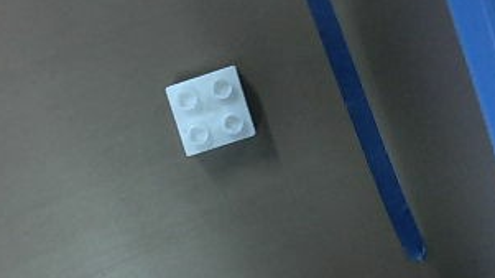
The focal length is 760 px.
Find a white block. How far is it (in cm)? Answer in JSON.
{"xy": [208, 102], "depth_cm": 34.1}
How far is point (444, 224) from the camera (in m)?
0.35
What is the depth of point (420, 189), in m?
0.35
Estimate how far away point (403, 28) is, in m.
0.34
